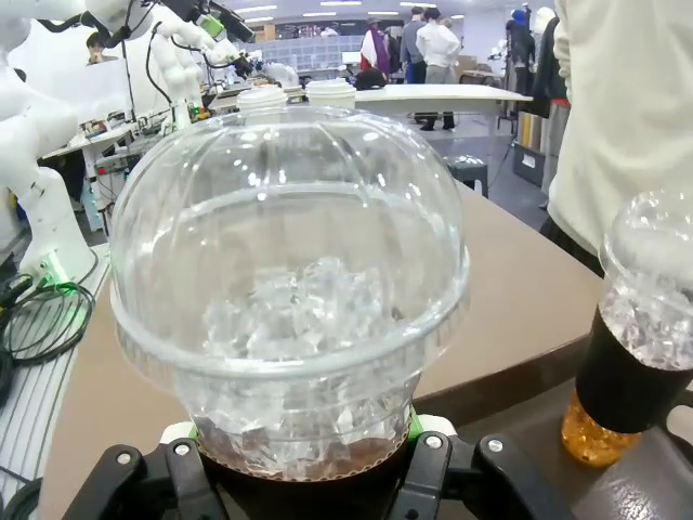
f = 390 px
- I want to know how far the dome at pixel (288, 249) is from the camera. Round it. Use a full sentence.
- In this image, the depth of the dome at pixel (288, 249) is roughly 3 in.
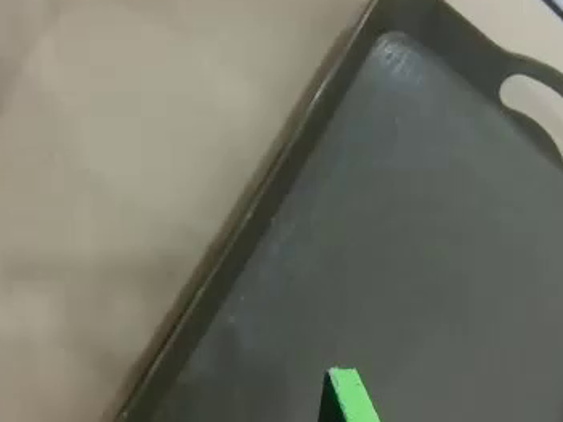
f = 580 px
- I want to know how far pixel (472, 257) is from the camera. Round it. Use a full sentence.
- In this image, the depth of pixel (472, 257) is roughly 13 in.
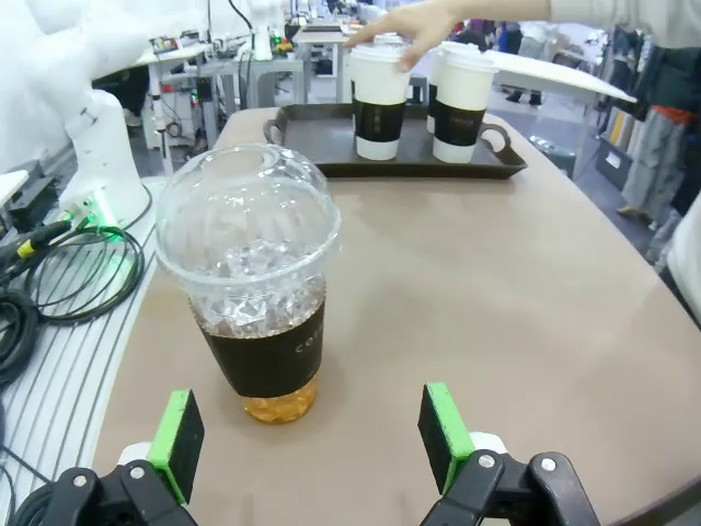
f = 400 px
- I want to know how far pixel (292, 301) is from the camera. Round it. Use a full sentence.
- In this image, the depth of pixel (292, 301) is roughly 7 in.
